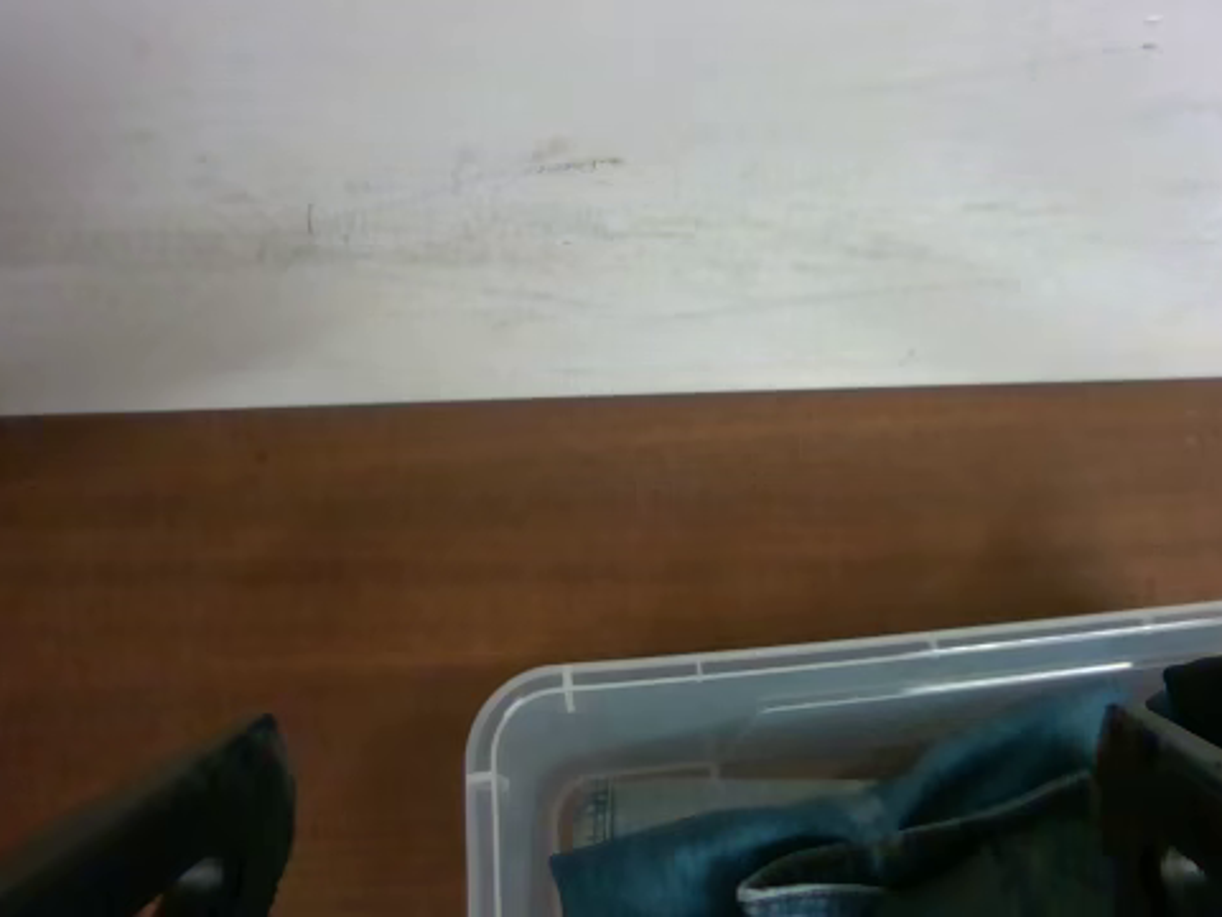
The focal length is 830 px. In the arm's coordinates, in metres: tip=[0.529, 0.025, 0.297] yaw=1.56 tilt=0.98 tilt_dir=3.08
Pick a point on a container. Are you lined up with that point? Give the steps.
Container: pixel (815, 704)
Where the gripper would land if it went straight down: (643, 869)
Gap right in the image: about 0.059 m
Gap up in the image: about 0.055 m
Image right, in the arm's axes = (cos(yaw), sin(yaw)) = (cos(1.56), sin(1.56)) = (0.011, 1.000)
Image up, in the arm's axes = (-sin(yaw), cos(yaw)) = (-1.000, 0.011)
Move = gap right * image right + gap up * image up = 0.059 * (0.011, 1.000) + 0.055 * (-1.000, 0.011) = (-0.054, 0.060) m
Target = tip + move = (0.529, 0.025) + (-0.054, 0.060) = (0.475, 0.085) m
Distance to move = sqrt((-0.054)^2 + 0.060^2) = 0.081 m
Lined up (within 0.02 m)? 0.081 >= 0.02, so no
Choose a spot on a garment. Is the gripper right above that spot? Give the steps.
Garment: pixel (996, 778)
Where the gripper would land if it went straight down: (643, 869)
Gap right in the image: about 0.124 m
Gap up in the image: about 0.031 m
Image right, in the arm's axes = (cos(yaw), sin(yaw)) = (cos(1.56), sin(1.56)) = (0.011, 1.000)
Image up, in the arm's axes = (-sin(yaw), cos(yaw)) = (-1.000, 0.011)
Move = gap right * image right + gap up * image up = 0.124 * (0.011, 1.000) + 0.031 * (-1.000, 0.011) = (-0.030, 0.124) m
Target = tip + move = (0.529, 0.025) + (-0.030, 0.124) = (0.499, 0.149) m
Distance to move = sqrt((-0.030)^2 + 0.124^2) = 0.128 m
Lined up (within 0.02 m)? 0.128 >= 0.02, so no
